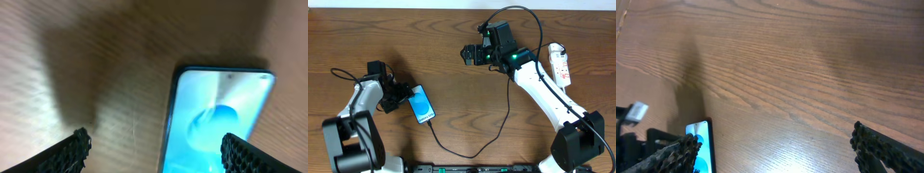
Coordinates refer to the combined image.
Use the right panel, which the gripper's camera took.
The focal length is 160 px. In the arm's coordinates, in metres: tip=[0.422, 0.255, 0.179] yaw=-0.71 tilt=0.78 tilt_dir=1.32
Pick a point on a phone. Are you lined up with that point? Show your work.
Phone: pixel (702, 141)
Going straight down, the gripper lands at: (813, 132)
Gap right in the picture ≈ -0.238 m
Gap up in the picture ≈ -0.025 m
Picture right, in the arm's axes = (cos(yaw), sin(yaw)) = (cos(-0.71), sin(-0.71)) = (0.758, -0.652)
Picture up, in the arm's axes = (-sin(yaw), cos(yaw)) = (0.652, 0.758)
Move = gap right × picture right + gap up × picture up = -0.238 × (0.758, -0.652) + (-0.025) × (0.652, 0.758) = (-0.197, 0.136) m
Goal = tip + move = (0.422, 0.255) + (-0.197, 0.136) = (0.225, 0.391) m
Distance to move = √((-0.197)² + 0.136²) = 0.239 m
Lined up (within 0.02 m)? 0.239 ≥ 0.02, so no
